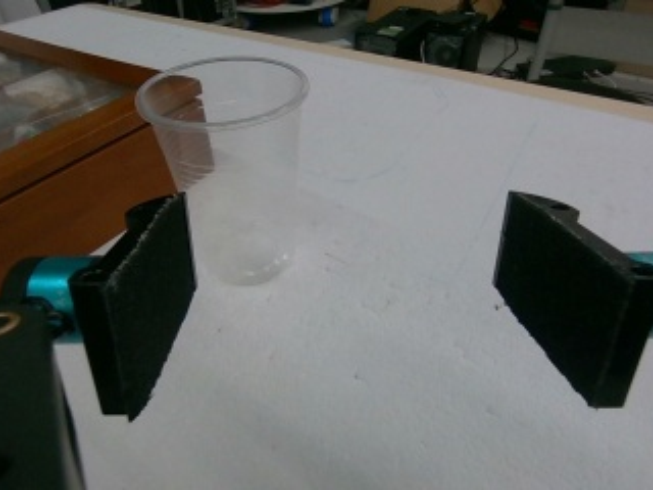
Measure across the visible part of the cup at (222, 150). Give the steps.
Physical span ≈ 10.5 cm
Opposite edges: (222, 58), (222, 278)
Apparent span = 278 - 58 = 220 px
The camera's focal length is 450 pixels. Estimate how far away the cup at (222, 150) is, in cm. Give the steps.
Distance = focal length × physical span / apparent span = 450 × 10.5 / 220 = 21.5 cm
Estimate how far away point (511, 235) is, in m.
0.11
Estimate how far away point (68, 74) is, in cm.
31.3
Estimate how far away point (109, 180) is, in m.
0.24
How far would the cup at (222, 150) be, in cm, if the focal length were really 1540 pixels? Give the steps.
Distance = focal length × physical span / apparent span = 1540 × 10.5 / 220 = 73.5 cm
